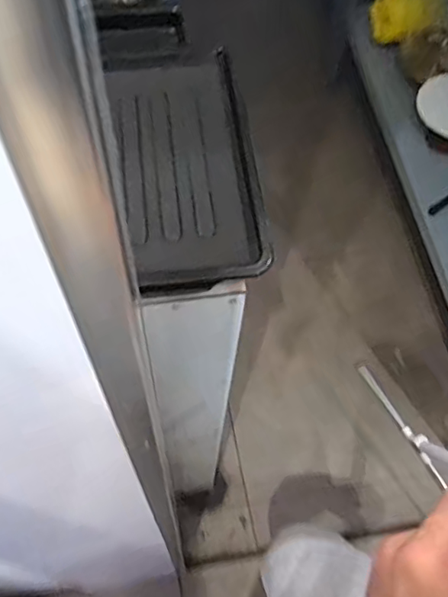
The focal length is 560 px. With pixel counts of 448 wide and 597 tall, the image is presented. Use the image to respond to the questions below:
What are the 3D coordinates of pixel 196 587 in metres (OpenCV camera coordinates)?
(-0.055, 0.584, 1.062)

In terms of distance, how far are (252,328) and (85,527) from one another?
586 mm

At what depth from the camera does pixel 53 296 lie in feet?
3.50

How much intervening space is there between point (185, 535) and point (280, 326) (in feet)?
1.76

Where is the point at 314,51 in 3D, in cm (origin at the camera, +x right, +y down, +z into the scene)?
(25.2, -69.3, 173.1)

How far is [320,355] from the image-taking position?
1346 millimetres

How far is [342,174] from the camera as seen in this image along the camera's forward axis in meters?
1.68

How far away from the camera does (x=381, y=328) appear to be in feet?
4.69

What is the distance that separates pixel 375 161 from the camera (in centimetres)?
158.7

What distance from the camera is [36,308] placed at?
105.3 centimetres

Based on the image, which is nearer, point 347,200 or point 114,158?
point 114,158

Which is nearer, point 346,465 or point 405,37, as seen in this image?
point 346,465

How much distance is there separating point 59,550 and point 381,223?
1112mm

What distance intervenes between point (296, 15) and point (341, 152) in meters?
0.42

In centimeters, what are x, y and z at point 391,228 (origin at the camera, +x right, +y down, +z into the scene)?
(42.2, -16.9, 148.2)

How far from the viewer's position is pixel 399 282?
4.692 feet

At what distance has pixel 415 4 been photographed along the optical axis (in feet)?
4.50

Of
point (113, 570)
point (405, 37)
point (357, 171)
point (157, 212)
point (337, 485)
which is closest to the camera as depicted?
point (157, 212)

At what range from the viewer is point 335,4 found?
5.453 ft

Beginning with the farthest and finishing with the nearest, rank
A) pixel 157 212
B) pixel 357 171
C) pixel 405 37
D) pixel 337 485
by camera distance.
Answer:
1. pixel 357 171
2. pixel 405 37
3. pixel 337 485
4. pixel 157 212

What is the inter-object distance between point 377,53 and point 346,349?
2.402 ft

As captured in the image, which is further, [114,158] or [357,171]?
[357,171]

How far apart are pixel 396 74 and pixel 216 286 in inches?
45.33
